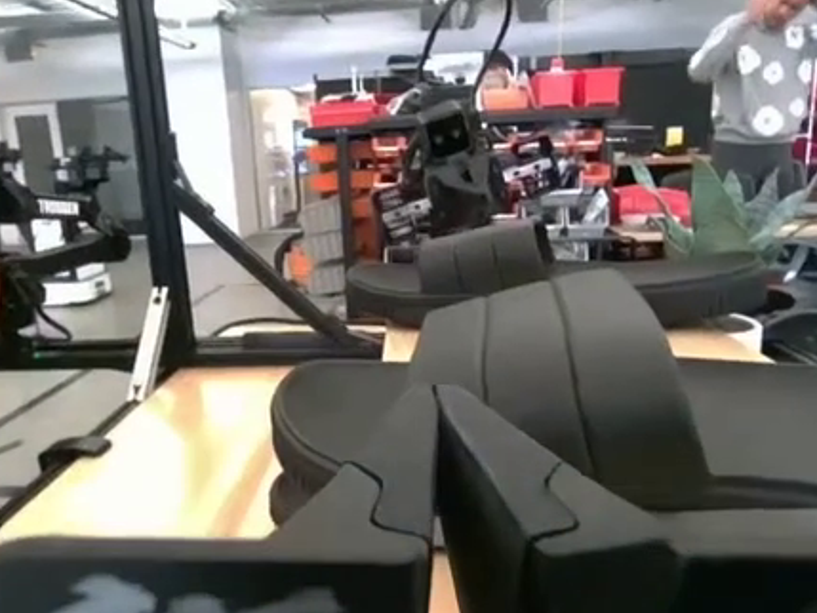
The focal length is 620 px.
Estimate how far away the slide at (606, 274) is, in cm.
37.3
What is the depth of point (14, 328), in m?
0.812
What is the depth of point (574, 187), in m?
2.056
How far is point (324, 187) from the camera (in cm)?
259.6
